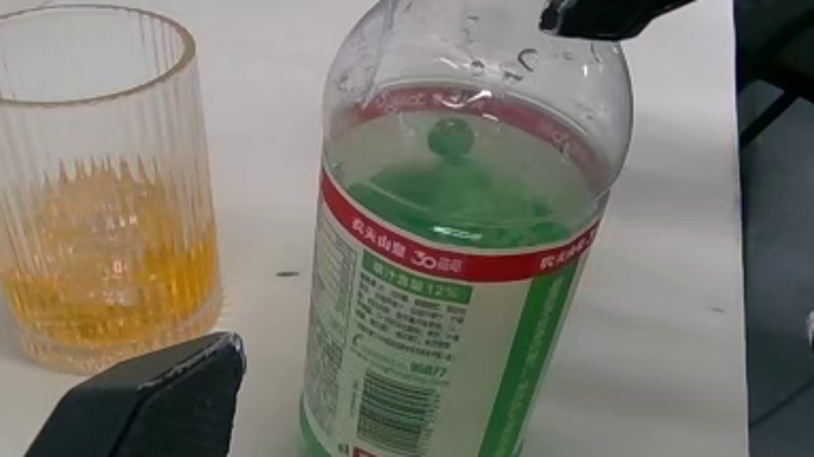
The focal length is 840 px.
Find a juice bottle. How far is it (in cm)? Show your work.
Location: (477, 132)
Edge pixels: (325, 123), (622, 164)
Apparent span = sqrt((622 - 325)^2 + (164 - 123)^2) = 300 px
True span ≈ 6.1 cm
Depth = focal length * true span / apparent span = 840 * 6.1 / 300 = 17.1 cm
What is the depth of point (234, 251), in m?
0.314
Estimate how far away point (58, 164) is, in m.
0.217
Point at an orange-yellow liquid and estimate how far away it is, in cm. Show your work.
Location: (113, 302)
Edge pixels: (7, 294), (213, 227)
Apparent span = sqrt((213 - 7)^2 + (294 - 227)^2) = 217 px
True span ≈ 6.2 cm
Depth = focal length * true span / apparent span = 840 * 6.2 / 217 = 24.0 cm
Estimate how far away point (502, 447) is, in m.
0.207
